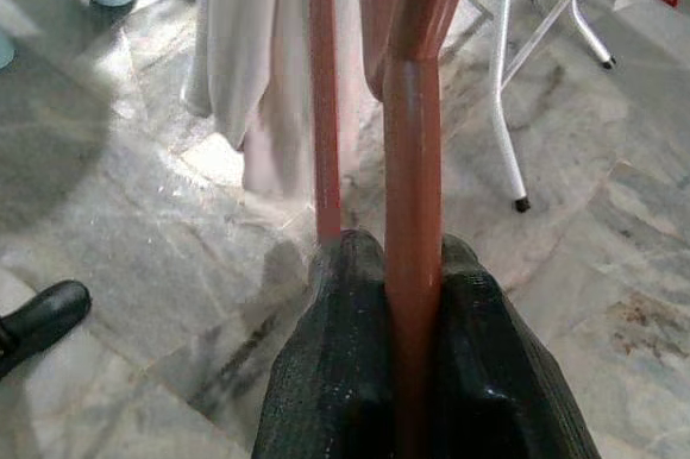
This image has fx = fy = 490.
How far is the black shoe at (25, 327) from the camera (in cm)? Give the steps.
True span ≈ 6.6 cm
Opposite edges: (13, 310), (41, 351)
Span in the image = √((41 − 13)² + (351 − 310)²) = 50 px
Depth = focal length × true span ÷ span in the image = 490 × 6.6 ÷ 50 = 64.7 cm
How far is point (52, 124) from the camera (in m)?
0.795
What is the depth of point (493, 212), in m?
0.929
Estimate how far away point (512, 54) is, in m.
1.108
